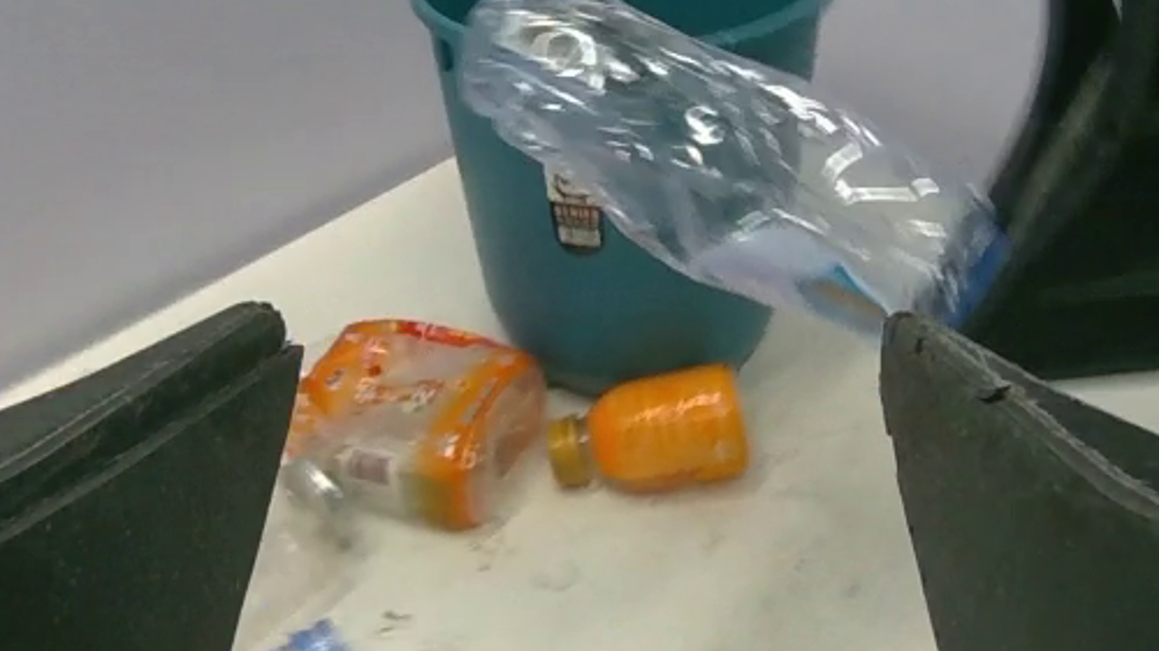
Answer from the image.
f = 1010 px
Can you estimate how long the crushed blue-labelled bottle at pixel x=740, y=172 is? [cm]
around 15.6 centimeters

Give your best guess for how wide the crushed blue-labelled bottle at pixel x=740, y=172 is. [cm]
around 6.1 centimeters

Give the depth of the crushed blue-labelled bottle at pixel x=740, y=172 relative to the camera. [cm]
around 26.4 centimeters

